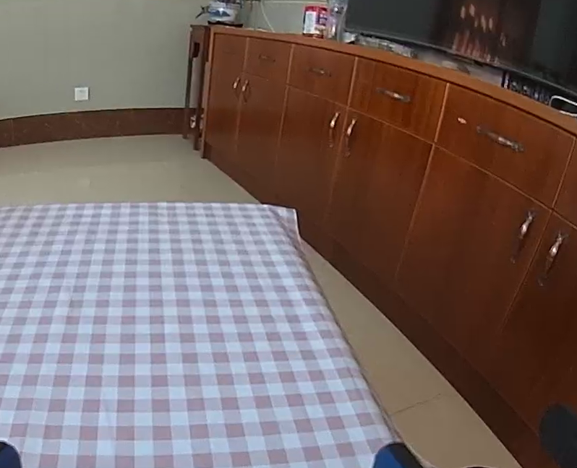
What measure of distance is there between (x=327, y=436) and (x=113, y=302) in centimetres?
26.5

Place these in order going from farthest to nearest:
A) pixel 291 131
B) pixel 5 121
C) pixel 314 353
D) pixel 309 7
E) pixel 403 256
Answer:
pixel 5 121
pixel 309 7
pixel 291 131
pixel 403 256
pixel 314 353

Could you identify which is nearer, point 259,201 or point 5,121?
point 259,201

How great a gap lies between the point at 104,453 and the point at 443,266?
1.043m

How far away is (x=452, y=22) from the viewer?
133.2 centimetres

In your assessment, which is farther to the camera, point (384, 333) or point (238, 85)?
point (238, 85)

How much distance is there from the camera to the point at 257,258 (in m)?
0.583

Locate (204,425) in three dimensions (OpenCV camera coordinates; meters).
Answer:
(-0.064, 0.151, 0.321)

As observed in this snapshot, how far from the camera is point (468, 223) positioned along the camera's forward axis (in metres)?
1.073

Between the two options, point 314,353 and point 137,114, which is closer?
point 314,353

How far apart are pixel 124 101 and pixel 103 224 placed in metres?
2.335

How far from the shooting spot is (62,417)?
0.295m

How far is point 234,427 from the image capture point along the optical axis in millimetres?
326

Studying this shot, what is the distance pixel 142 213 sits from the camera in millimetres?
656

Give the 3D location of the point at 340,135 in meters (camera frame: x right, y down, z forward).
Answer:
(0.185, -0.337, 1.477)

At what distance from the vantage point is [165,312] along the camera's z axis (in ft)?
1.462

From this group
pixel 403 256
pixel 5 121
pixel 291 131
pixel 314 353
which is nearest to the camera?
pixel 314 353

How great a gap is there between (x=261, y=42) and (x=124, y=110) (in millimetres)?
1249

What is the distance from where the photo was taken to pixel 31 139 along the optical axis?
7.845ft

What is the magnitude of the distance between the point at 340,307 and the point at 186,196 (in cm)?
95.6

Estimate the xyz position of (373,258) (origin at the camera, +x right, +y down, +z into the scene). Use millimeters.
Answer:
(272, 72, 1395)

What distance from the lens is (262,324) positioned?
457mm

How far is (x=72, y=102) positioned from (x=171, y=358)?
258.5cm
